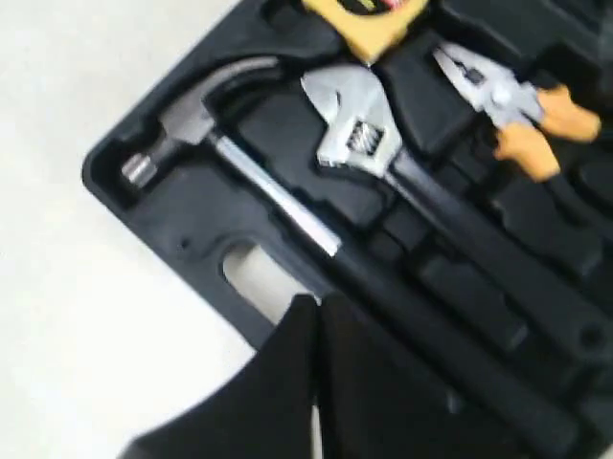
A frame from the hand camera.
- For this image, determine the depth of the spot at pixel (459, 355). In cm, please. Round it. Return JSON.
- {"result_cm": 19}
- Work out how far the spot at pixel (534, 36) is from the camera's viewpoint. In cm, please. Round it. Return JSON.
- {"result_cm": 20}
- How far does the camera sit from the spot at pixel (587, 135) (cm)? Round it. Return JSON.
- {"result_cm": 20}
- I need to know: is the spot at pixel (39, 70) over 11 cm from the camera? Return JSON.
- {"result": true}
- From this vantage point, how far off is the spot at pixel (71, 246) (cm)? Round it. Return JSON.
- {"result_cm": 25}
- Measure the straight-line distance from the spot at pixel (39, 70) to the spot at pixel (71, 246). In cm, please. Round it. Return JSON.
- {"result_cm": 10}
